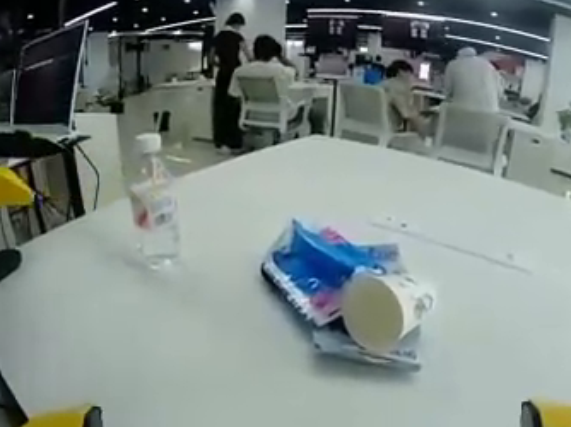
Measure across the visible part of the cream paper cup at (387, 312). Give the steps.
Actual size ≈ 7.1 cm
Opposite edges: (386, 353), (389, 276)
Size in the image = √((389 − 386)² + (353 − 276)²) = 77 px
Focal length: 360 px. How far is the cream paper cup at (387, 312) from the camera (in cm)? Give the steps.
Depth = focal length × actual size / size in the image = 360 × 7.1 / 77 = 33.2 cm
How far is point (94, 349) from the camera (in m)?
0.323
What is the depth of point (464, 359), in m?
0.349
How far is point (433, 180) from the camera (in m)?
0.897
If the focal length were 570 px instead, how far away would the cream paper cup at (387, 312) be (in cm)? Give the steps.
Depth = focal length × actual size / size in the image = 570 × 7.1 / 77 = 52.6 cm
